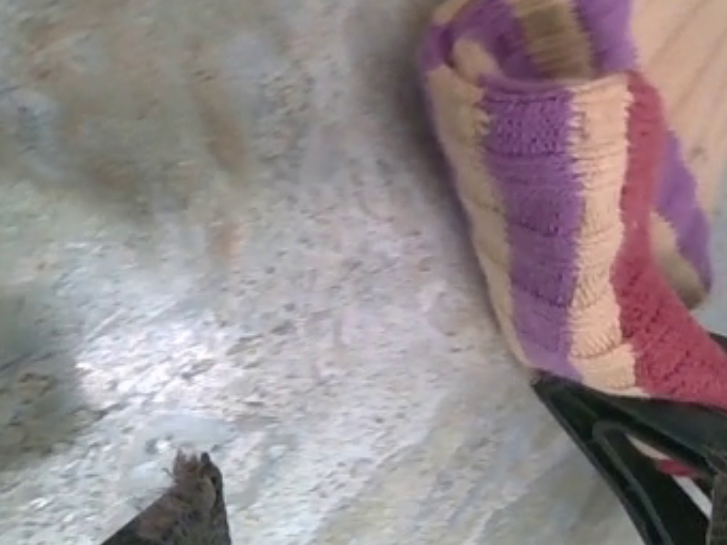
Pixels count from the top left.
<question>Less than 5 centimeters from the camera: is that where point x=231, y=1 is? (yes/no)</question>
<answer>No.</answer>
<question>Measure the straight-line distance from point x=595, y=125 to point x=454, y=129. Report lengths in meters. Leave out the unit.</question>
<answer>0.020</answer>
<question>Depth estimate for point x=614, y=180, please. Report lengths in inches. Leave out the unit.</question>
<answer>4.4</answer>
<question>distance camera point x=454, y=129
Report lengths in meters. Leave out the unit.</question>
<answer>0.116</answer>
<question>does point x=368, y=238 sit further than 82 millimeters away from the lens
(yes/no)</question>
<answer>Yes.</answer>
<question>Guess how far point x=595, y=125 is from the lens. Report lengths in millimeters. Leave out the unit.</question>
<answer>106</answer>
